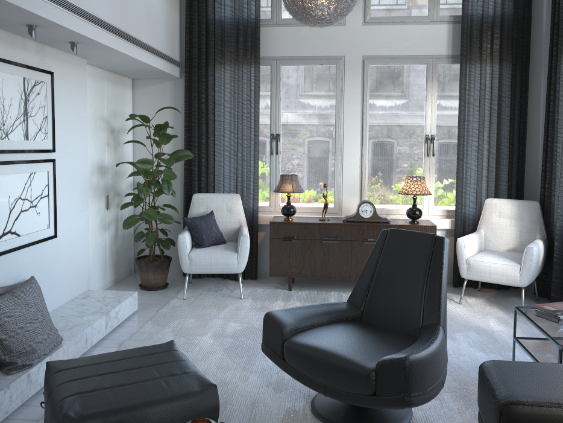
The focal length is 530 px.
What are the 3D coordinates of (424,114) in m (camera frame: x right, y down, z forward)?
(1.31, -0.88, 4.85)

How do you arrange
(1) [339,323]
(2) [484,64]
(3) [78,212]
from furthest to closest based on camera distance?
(2) [484,64] → (3) [78,212] → (1) [339,323]

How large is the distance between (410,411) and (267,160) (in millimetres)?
2965

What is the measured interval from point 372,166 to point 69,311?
2861mm

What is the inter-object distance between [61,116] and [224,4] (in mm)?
1973

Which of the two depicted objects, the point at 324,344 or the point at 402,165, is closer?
the point at 324,344

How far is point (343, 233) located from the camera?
14.9ft

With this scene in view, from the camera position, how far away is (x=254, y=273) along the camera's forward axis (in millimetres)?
5031

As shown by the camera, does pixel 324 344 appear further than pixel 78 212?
No

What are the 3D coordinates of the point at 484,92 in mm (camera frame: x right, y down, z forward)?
(1772, -1035, 4632)

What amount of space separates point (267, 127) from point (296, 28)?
947 mm

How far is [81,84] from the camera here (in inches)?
151

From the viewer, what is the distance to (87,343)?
3.24 m

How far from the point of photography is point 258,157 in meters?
4.90

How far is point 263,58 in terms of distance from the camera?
4.92 meters

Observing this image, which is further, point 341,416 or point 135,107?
point 135,107

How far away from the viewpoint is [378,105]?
4.89 metres

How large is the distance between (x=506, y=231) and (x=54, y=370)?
3.74m

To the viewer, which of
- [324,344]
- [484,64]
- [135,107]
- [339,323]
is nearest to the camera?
[324,344]

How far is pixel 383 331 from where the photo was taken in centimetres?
266

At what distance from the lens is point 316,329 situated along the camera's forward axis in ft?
8.69

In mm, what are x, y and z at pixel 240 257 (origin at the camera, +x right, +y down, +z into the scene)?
(-337, 373, 4381)

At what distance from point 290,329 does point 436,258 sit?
0.80 metres
